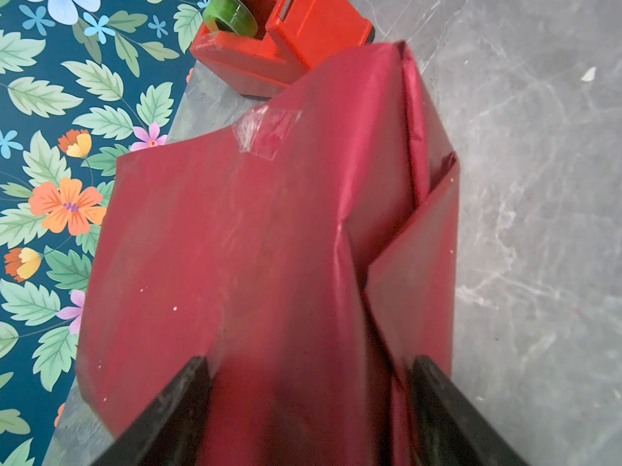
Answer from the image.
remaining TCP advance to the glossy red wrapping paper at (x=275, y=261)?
Along where the gripper points, the separation between its tips and the glossy red wrapping paper at (x=275, y=261) is 0.8 cm.
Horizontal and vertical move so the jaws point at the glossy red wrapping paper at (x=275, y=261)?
Pointing the fingers straight at the glossy red wrapping paper at (x=275, y=261) calls for a shift of 1.0 cm to the left and 3.6 cm up.
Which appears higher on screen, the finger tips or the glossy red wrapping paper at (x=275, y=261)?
The glossy red wrapping paper at (x=275, y=261) is higher in the photo.
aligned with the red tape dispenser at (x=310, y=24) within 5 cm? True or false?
False
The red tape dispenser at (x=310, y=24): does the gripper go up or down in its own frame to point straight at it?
In the gripper frame, the vertical direction toward the red tape dispenser at (x=310, y=24) is up.
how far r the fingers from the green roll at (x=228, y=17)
The gap between the jaw tips and the green roll at (x=228, y=17) is about 22.8 cm.
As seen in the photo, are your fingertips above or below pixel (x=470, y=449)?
The fingertips appear above pixel (x=470, y=449) in the photo.
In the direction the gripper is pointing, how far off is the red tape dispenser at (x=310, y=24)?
Measured along the approach axis, the fingertips are short of the red tape dispenser at (x=310, y=24) by 14.3 cm.
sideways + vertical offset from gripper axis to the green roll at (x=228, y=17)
In the tool frame, pointing the fingers straight at the green roll at (x=228, y=17) calls for a shift of 5.9 cm to the left and 10.8 cm up.
